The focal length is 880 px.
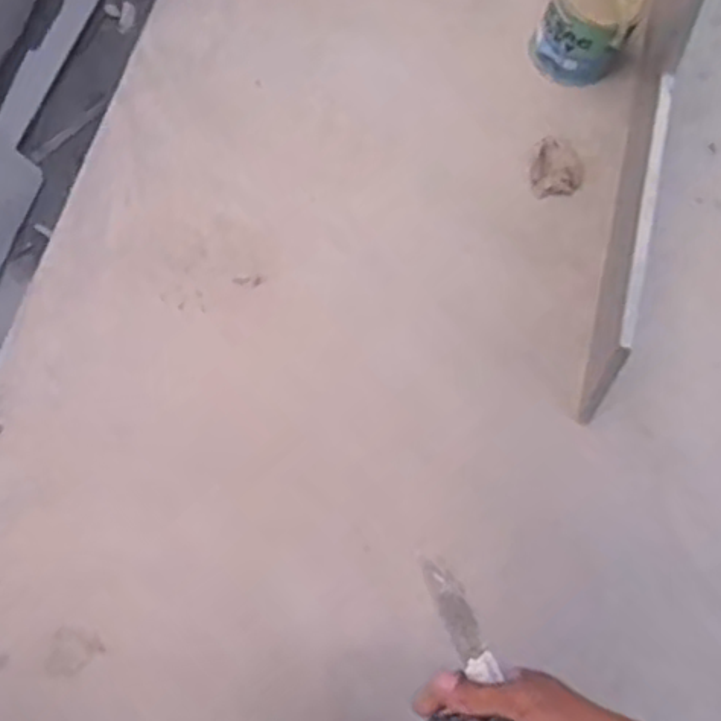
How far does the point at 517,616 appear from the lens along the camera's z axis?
4.908 ft

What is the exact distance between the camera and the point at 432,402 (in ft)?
4.976

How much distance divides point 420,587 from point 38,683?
577 mm

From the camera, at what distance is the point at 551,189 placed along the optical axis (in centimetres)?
161.9

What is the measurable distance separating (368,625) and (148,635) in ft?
1.093

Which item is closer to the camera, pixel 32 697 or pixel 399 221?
pixel 32 697

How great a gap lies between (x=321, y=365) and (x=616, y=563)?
579 millimetres

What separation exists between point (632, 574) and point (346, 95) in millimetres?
966

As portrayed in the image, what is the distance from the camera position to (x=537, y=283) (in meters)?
1.604

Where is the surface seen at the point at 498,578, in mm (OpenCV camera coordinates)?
(216, 340, 1508)

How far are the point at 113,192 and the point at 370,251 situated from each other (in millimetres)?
479

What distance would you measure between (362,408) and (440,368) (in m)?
0.151

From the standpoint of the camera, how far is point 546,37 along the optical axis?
1632 millimetres

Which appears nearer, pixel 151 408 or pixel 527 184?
pixel 151 408

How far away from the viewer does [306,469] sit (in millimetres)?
1456

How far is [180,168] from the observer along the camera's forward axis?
1.545 metres

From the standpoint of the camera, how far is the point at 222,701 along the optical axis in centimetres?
137.1

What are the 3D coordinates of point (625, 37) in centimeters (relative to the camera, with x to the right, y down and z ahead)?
(49.0, -59.6, 159.7)

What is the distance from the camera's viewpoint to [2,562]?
1299 millimetres

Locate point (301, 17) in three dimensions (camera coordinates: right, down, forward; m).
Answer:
(-0.115, -0.688, 1.692)
